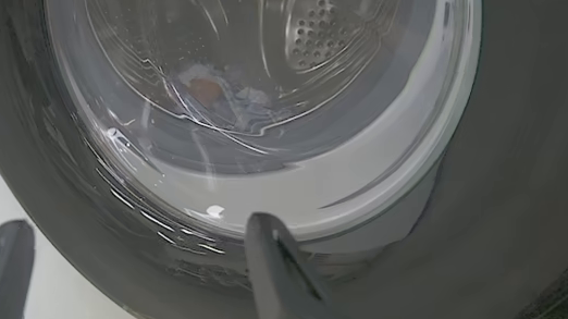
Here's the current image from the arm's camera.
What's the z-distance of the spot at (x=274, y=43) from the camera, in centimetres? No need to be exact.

44 centimetres

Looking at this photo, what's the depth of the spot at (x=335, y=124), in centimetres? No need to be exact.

46 centimetres

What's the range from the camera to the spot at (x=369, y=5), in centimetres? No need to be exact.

42 centimetres

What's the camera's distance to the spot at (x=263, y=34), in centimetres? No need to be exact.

43 centimetres

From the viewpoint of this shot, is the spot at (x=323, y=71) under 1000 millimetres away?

yes

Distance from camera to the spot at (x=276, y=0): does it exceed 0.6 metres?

no

